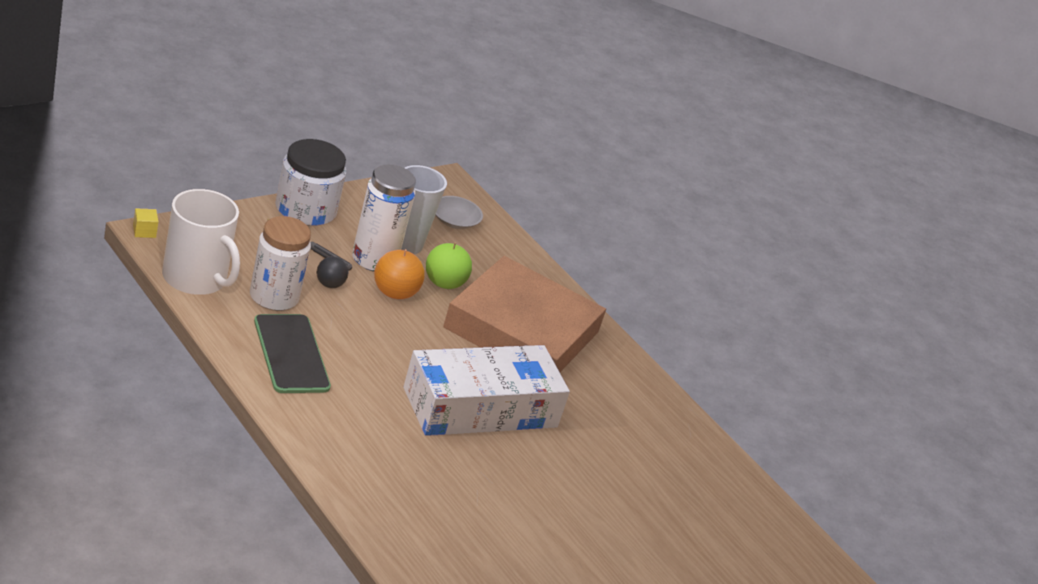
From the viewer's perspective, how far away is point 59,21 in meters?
3.603

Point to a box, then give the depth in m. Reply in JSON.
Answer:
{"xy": [485, 389], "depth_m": 2.066}

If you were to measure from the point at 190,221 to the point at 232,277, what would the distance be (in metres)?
0.114

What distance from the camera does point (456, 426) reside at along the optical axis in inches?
81.61

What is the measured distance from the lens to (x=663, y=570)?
1978mm

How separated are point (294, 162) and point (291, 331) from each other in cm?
27.8

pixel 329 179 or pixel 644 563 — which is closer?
pixel 644 563

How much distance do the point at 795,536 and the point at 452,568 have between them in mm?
457

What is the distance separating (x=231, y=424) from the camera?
302.9 cm

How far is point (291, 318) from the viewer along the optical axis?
217.2 centimetres

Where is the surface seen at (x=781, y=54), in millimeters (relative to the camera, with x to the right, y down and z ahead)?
(753, -681, 4840)

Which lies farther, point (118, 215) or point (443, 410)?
point (118, 215)

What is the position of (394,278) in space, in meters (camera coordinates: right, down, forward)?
(-0.165, -0.018, 2.234)

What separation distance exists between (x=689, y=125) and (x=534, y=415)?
2365 millimetres

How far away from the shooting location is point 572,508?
6.643 feet

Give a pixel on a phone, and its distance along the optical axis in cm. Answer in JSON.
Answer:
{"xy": [291, 354], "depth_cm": 211.5}

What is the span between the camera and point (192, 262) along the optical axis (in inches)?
84.49

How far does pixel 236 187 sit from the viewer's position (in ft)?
11.908

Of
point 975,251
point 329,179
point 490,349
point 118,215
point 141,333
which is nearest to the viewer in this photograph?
point 490,349
